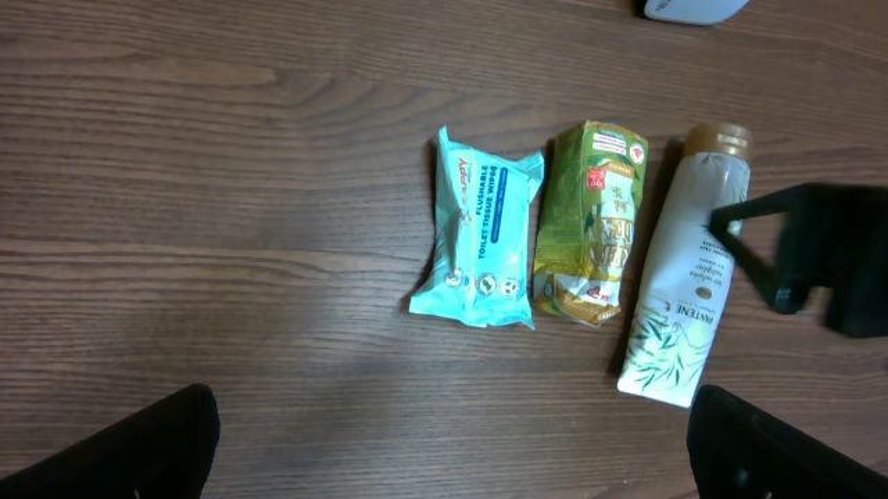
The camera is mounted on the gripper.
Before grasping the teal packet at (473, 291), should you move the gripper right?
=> Yes
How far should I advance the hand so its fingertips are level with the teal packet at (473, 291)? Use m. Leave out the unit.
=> 0.17
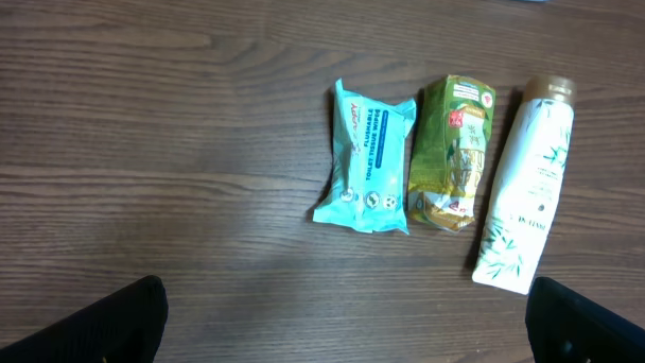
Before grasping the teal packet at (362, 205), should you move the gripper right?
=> Yes
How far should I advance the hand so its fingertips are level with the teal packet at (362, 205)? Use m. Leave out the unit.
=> 0.17
